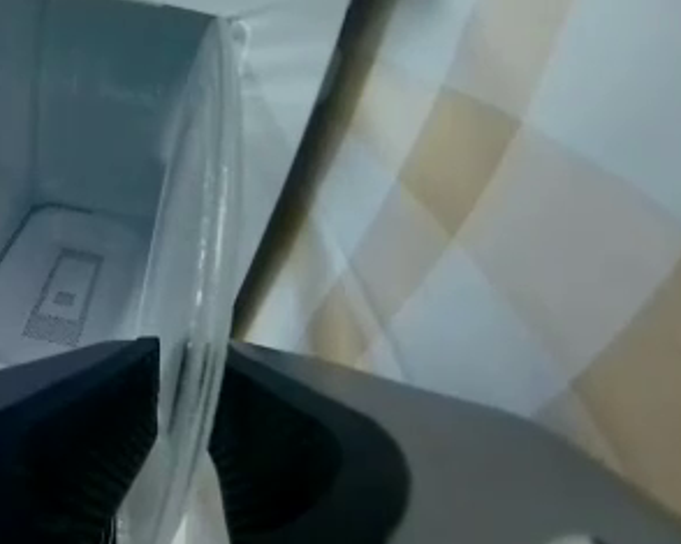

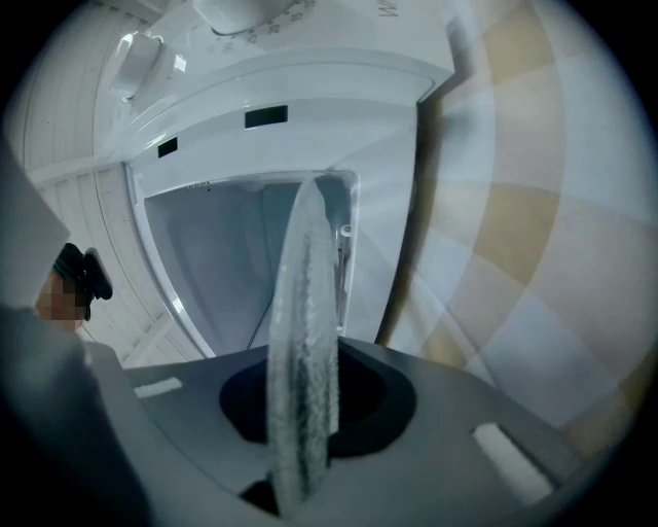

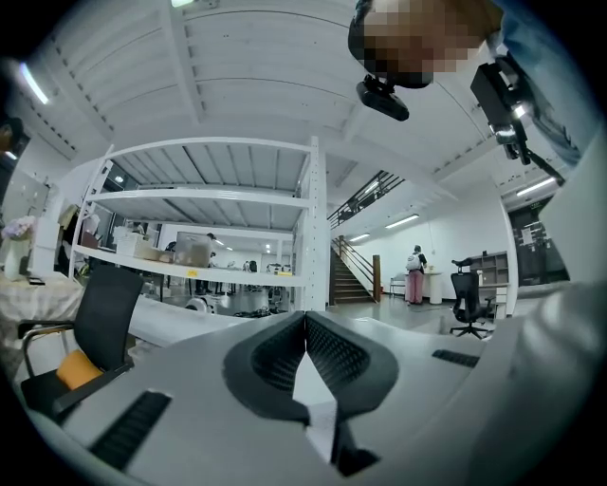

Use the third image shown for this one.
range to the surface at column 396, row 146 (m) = 1.668
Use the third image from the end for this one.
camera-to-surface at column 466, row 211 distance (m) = 0.090
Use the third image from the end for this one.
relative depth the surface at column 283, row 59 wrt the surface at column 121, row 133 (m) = -0.204
